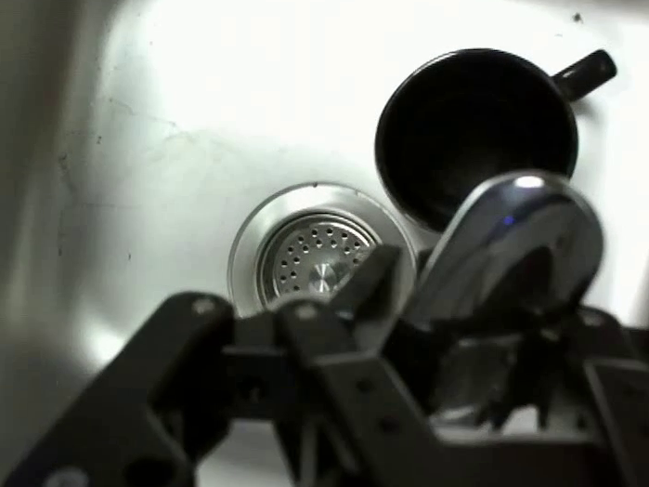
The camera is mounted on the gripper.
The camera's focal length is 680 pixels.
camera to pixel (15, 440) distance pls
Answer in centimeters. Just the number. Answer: 37.4
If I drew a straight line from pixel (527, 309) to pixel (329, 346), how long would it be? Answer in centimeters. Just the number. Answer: 4.5
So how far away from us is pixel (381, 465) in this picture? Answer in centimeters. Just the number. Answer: 8.2
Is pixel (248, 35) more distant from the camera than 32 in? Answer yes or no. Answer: no
